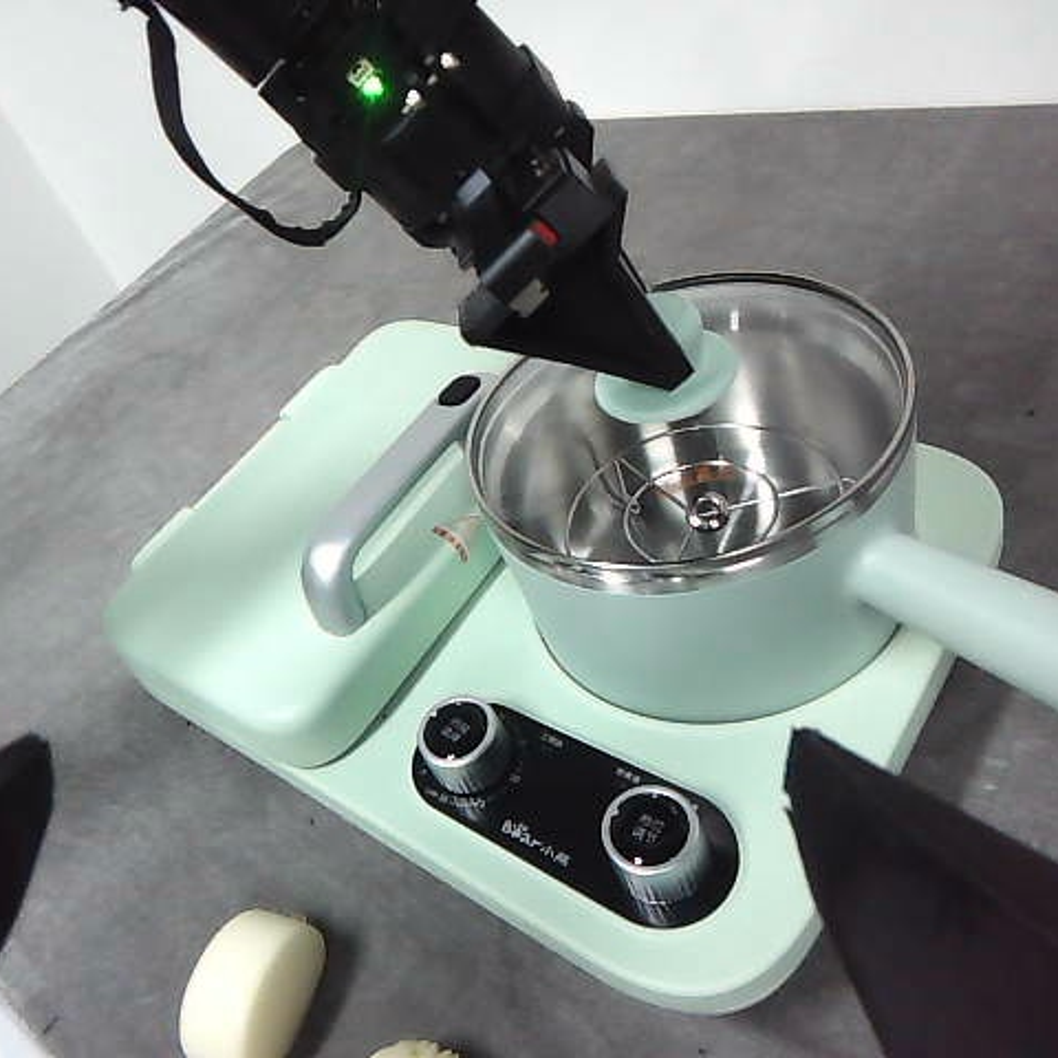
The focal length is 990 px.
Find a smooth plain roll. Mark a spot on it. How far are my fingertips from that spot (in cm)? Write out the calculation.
Where the fingertips would meet: at (424, 764), depth ≈ 12.3 cm
Smooth plain roll: at (250, 984), depth ≈ 38.2 cm
Ahead = object depth - fingertip depth = 38.2 - 12.3 = 25.9 cm
Right of the fingertips ≈ -6.5 cm
Down from the fingertips ≈ 14.6 cm
Straight-line distance = sqrt(ahead^2 + right^2 + down^2) = sqrt(25.9^2 + (-6.5)^2 + 14.6^2) = 30.4 cm
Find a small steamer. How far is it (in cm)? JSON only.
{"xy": [686, 607], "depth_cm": 32.5}
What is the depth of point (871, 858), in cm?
10.1
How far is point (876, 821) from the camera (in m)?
0.100
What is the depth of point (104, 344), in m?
0.910
